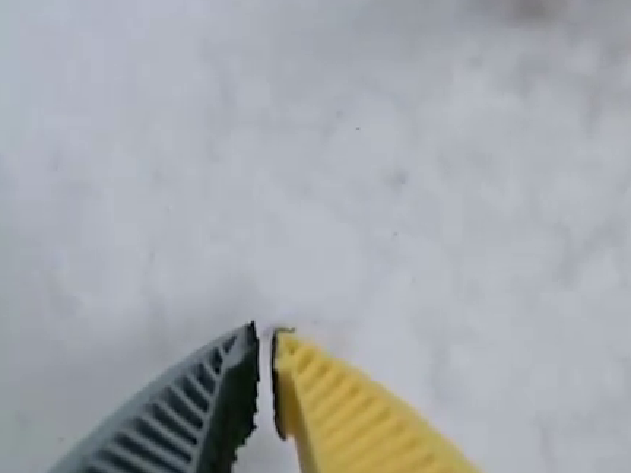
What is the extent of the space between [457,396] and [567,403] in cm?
2.2

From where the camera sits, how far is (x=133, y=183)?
0.568 feet

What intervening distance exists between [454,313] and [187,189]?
74 mm

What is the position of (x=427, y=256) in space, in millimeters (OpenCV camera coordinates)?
(26, 5, 156)

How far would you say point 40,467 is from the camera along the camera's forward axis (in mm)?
159

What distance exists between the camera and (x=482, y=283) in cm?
15.3

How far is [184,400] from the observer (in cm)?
10.7

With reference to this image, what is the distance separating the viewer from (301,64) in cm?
17.6

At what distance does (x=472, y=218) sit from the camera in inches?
6.19

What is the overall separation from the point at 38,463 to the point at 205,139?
90 mm

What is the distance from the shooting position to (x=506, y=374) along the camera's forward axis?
0.481 feet

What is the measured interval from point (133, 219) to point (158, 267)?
0.049 ft

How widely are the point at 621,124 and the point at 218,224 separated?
10.0cm

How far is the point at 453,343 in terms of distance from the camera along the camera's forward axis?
15.0 cm

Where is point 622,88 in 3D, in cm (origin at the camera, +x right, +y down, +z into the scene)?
(7.4, -3.6, 16.2)

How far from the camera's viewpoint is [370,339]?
0.500 feet

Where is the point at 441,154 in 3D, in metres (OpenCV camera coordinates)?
(0.031, -0.020, 0.164)

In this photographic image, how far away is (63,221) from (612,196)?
0.448ft
